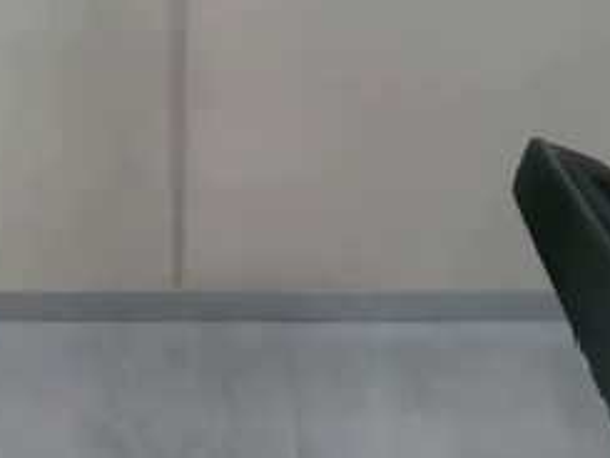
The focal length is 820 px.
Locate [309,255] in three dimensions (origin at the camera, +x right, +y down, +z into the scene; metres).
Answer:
(0.001, 0.026, 0.803)

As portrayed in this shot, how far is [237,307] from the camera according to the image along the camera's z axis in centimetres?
91.2

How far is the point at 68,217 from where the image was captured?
72.7 cm

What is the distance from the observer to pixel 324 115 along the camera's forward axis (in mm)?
686

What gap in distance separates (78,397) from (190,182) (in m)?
0.286

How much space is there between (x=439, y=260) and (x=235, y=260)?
0.657 feet

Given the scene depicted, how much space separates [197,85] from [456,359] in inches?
17.96

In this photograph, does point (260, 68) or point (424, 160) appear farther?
point (424, 160)

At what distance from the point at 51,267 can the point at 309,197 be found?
26.0 cm

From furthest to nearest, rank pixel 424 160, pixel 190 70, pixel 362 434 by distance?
pixel 362 434 → pixel 424 160 → pixel 190 70

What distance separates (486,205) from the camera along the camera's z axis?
0.782 metres

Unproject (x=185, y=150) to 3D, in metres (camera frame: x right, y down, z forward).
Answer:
(-0.105, -0.067, 0.693)

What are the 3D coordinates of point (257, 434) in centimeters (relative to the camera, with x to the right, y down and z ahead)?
(-5.2, 21.0, 83.7)

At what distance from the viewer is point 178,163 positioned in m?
0.700

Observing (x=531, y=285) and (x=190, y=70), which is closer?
(x=190, y=70)

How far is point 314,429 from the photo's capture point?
2.781ft

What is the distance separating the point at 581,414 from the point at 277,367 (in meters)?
0.316

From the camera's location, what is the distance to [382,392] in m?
0.889

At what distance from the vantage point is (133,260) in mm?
777

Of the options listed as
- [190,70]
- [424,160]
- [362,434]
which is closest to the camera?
[190,70]

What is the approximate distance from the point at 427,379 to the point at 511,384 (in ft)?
0.293

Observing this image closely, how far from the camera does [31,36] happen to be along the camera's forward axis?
592 millimetres

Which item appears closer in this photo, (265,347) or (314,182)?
(314,182)
